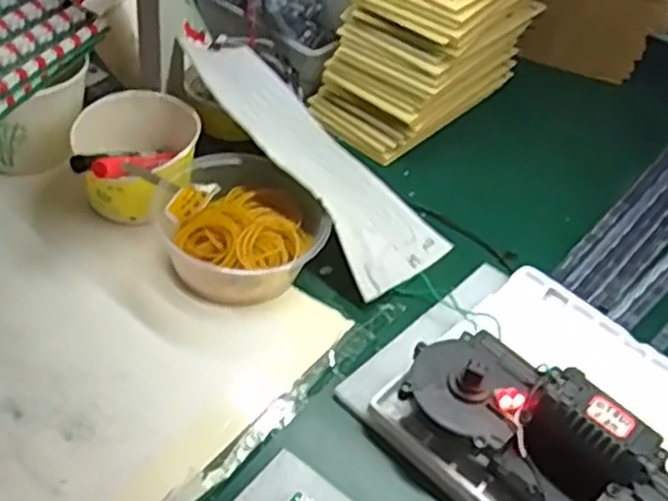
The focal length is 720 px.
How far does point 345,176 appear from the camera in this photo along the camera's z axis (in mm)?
671

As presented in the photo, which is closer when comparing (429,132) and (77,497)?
(77,497)

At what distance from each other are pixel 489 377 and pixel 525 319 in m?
0.09

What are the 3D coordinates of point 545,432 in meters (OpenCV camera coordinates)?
(0.135, 0.117, 0.479)

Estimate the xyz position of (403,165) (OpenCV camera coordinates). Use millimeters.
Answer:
(69, -86, 754)

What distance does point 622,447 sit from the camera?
468 mm

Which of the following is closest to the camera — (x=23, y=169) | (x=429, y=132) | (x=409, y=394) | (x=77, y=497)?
(x=77, y=497)

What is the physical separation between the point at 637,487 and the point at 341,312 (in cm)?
24.4

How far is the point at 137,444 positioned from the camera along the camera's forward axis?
0.48 metres

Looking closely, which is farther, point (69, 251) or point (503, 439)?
point (69, 251)

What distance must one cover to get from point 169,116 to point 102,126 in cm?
6.4

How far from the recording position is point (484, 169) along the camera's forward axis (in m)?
0.81

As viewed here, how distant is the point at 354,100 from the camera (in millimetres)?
742

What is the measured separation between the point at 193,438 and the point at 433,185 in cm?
37.3

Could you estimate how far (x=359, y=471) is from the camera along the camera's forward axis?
503mm

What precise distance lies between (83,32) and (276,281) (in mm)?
283

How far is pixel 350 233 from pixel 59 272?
0.794 ft

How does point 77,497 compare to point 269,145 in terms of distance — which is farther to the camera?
point 269,145

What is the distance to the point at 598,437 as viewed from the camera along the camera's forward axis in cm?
47.2

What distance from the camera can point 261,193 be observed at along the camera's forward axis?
25.01 inches

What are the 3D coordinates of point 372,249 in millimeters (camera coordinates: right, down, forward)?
(32, 0, 614)

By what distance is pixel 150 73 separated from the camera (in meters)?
0.65

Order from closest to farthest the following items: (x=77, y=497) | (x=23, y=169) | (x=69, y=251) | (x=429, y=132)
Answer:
1. (x=77, y=497)
2. (x=69, y=251)
3. (x=23, y=169)
4. (x=429, y=132)
